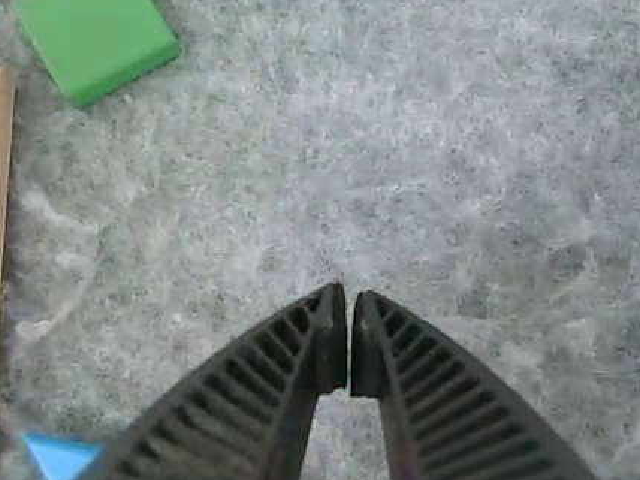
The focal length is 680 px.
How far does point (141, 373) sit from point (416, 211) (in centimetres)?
8.8

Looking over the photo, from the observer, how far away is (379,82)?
203 millimetres

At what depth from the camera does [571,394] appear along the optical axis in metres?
0.184

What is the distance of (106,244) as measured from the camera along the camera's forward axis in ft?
0.651

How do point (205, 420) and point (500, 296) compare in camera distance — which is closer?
point (205, 420)

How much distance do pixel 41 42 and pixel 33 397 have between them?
99 mm

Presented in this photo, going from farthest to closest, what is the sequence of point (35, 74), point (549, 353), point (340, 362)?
1. point (35, 74)
2. point (549, 353)
3. point (340, 362)

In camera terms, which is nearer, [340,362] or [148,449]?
[148,449]

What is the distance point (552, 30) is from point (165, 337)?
147 millimetres

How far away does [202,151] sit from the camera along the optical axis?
20.2 cm

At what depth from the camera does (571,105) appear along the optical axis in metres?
0.199

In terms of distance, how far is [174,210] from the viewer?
19.9cm

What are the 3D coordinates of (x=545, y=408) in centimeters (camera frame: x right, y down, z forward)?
(6.1, 4.6, 18.4)

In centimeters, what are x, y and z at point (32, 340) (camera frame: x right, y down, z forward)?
(-7.8, 2.7, 19.5)

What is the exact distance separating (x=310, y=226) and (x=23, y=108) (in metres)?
0.092

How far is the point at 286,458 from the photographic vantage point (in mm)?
102

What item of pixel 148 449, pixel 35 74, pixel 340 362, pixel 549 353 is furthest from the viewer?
pixel 35 74

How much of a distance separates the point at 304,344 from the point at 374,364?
1.3 centimetres

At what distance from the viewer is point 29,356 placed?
19.4 cm

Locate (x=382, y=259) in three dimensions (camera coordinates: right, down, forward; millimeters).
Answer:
(18, 6, 194)

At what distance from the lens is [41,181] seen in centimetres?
20.2

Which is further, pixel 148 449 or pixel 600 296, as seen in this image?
pixel 600 296
